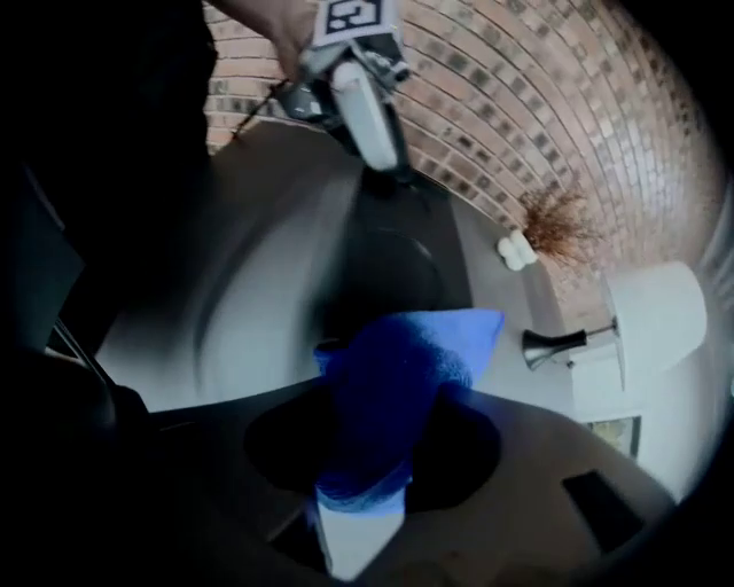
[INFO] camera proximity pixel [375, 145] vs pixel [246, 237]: pixel [375, 145]
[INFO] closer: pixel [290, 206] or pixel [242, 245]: pixel [242, 245]
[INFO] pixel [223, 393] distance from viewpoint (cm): 12
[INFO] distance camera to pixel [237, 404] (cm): 5
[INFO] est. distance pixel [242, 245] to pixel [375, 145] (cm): 18
